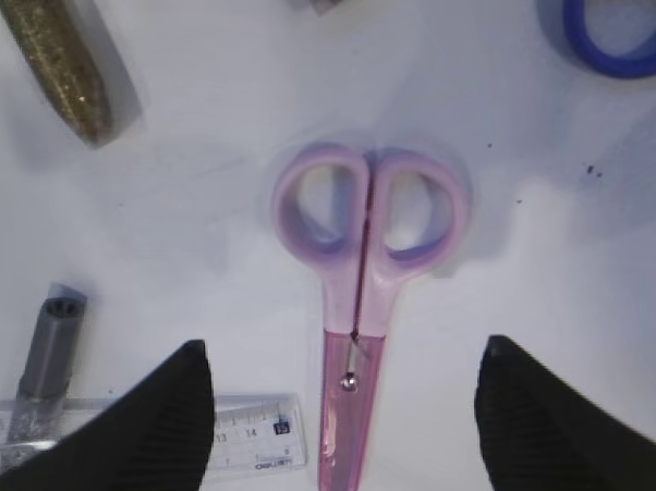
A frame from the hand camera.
Is the grey-blue tape roll closer to the image's right edge than to its left edge?
=> yes
Which way should the camera turn, left or right, for the grey-blue tape roll to still be visible after whatever is at the centre of the current view has left the frame?
=> right
